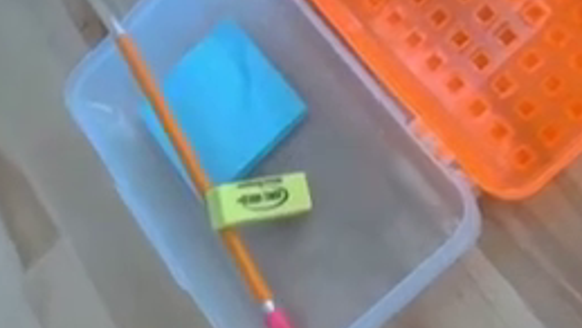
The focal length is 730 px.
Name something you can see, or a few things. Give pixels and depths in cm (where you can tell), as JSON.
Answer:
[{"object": "clear plastic storage box", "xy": [277, 219]}, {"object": "orange pencil", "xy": [196, 183], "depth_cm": 40.1}]

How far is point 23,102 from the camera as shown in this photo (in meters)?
0.49

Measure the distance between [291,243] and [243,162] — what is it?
0.166 ft

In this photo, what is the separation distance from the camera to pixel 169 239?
409mm

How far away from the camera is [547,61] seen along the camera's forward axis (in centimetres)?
34.2

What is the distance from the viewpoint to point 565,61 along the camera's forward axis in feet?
1.11

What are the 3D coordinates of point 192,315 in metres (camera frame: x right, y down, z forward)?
(-0.050, 0.080, 0.392)

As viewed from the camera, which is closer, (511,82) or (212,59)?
(511,82)

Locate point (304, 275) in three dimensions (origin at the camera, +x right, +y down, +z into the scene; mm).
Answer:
(7, 56, 368)

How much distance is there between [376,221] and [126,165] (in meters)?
0.15

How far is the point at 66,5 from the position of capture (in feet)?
1.63

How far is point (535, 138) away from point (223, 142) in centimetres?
16.4

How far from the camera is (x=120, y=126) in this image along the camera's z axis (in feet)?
1.46

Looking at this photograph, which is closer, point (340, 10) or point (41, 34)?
point (340, 10)

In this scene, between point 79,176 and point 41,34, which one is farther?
point 41,34

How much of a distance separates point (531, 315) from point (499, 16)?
0.487 feet

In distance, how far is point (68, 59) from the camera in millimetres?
482

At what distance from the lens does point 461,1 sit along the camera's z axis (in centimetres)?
37.1
